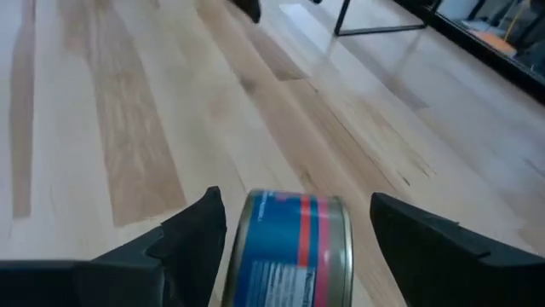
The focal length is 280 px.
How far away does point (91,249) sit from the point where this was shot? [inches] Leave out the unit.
6.5
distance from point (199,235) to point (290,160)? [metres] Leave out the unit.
0.167
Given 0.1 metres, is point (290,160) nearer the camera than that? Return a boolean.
False
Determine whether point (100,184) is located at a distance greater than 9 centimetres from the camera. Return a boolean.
True
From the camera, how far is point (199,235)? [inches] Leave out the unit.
3.0
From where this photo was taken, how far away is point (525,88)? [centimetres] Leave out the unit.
40.9
